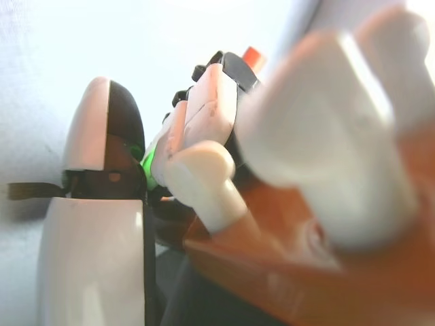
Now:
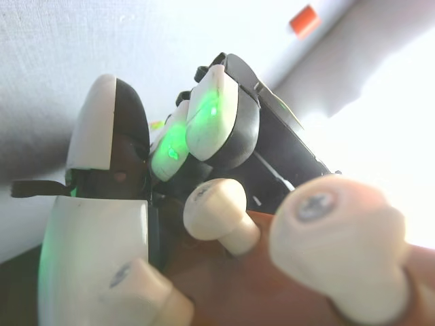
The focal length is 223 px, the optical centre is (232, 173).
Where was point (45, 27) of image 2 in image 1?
out of view
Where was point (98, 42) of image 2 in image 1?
[30, 120]
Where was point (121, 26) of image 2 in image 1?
[49, 102]
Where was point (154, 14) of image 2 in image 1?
[81, 87]
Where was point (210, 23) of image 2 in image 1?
[147, 86]
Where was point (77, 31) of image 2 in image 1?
[3, 113]
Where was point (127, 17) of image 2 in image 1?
[53, 94]
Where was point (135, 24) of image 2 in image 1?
[65, 99]
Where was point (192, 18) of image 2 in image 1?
[125, 85]
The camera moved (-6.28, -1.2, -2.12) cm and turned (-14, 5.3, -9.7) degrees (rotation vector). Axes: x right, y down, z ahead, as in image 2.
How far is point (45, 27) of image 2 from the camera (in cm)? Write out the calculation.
In image 1: out of view, so can't triangulate
Depth by eye ≈ 12.9 cm
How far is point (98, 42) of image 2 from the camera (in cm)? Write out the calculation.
In image 1: (30, 120)
Lens distortion: small
Without the rotation = (30, 120) rotated by (14, -5.3, 9.7) degrees = (-21, 3)
Disparity in x = -21 − 98 = -119 px
Pixels from centre = -21 − 232 = -253 px
Depth = (focal length × move right − pixels from centre × move ahead) / disparity = (223 × (-6.28) − (-253) × (-2.12)) / (-119) = (-1400.44 − 536.36) / (-119) = -1936.8 / (-119) = 16.3 cm
